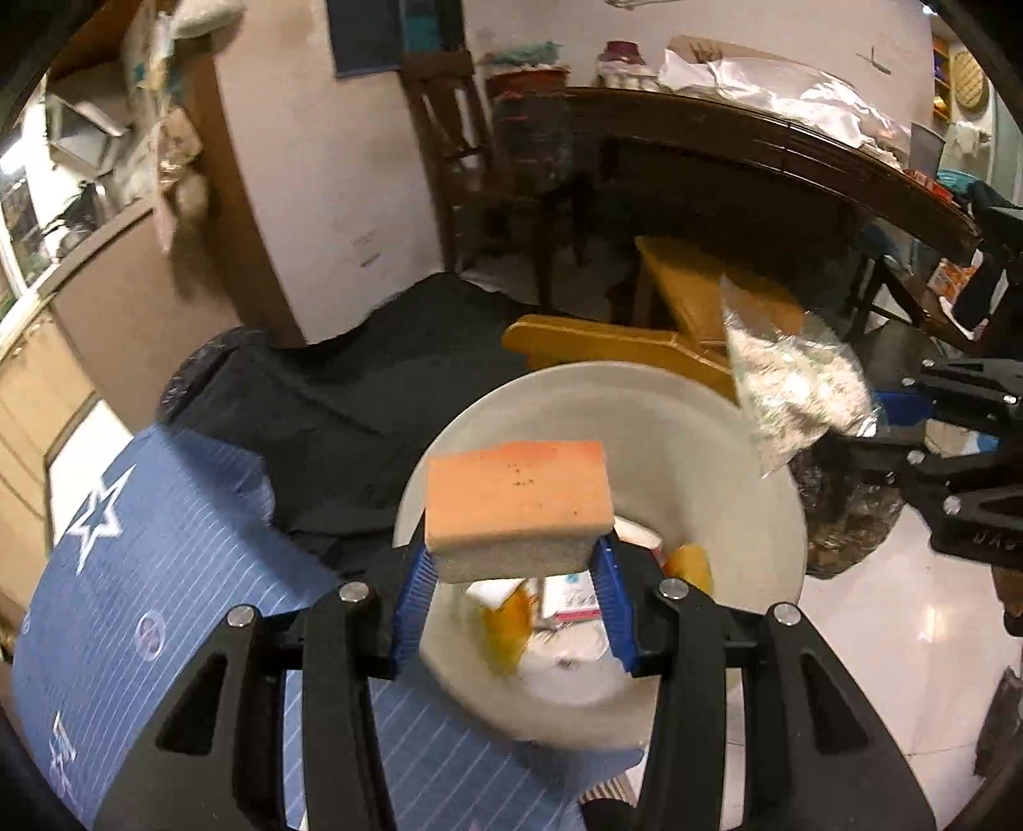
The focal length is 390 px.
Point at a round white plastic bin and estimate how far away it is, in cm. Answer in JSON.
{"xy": [777, 505], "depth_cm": 21.5}
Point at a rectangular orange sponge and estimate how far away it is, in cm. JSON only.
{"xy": [518, 493], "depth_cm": 9.9}
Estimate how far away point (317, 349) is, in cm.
85.6
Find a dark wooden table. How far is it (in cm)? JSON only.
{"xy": [767, 147], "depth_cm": 33.1}
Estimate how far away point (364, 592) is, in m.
0.073
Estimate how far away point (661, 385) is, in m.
0.279
